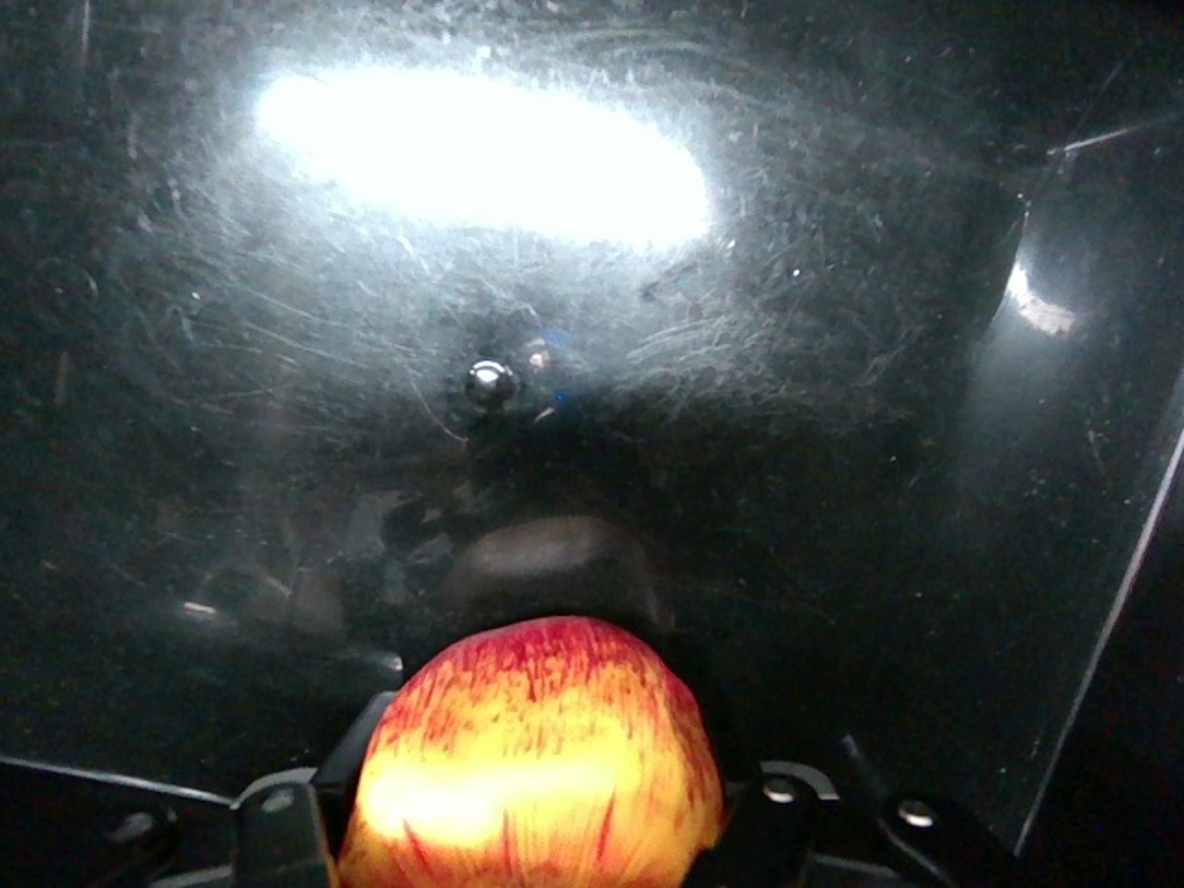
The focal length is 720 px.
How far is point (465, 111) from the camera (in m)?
0.138
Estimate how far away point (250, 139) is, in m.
0.138
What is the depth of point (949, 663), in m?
0.163
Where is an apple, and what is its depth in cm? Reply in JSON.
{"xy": [541, 759], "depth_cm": 10.5}
